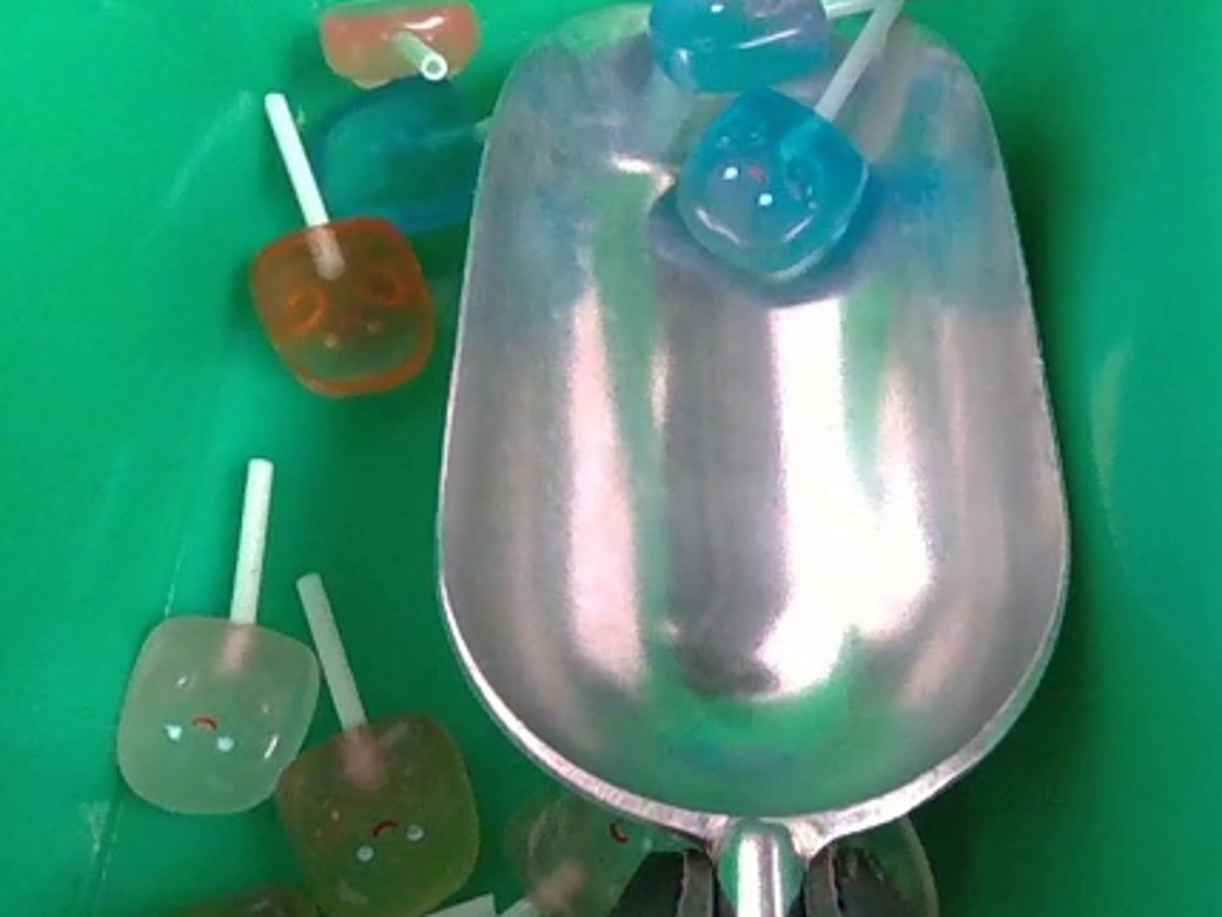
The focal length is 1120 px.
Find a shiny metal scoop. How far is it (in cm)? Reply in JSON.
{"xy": [753, 539], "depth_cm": 11.4}
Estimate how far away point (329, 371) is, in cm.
13.9
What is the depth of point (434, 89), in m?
0.148
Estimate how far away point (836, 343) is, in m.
0.123
